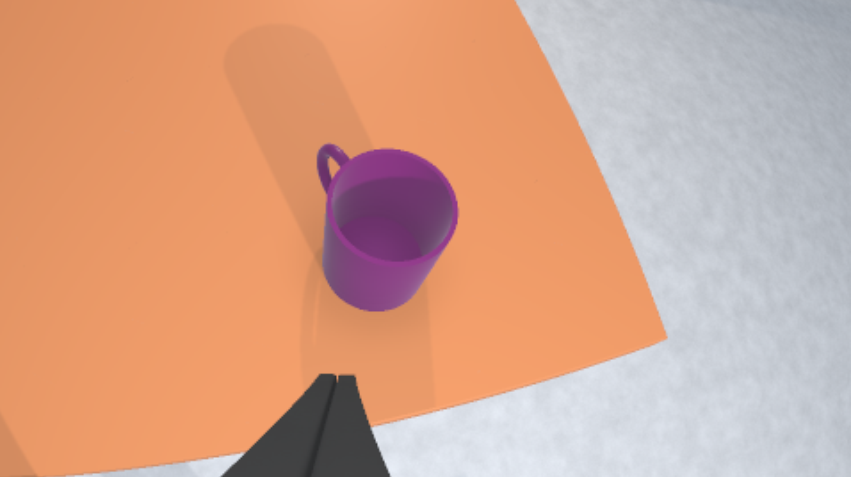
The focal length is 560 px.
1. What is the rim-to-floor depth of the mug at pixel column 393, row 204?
10 cm
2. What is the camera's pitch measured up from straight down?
27°
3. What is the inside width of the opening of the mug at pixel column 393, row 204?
9 cm
